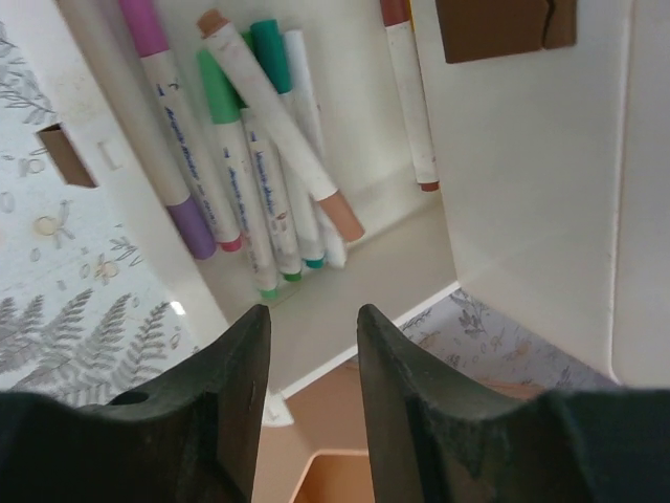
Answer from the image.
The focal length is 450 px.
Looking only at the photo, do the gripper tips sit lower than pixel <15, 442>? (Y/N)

N.

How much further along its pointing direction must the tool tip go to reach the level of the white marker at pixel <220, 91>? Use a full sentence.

The gripper's remaining advance to be level with the white marker at pixel <220, 91> is 9.3 cm.

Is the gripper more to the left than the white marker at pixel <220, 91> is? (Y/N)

N.

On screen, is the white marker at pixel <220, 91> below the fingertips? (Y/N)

N.

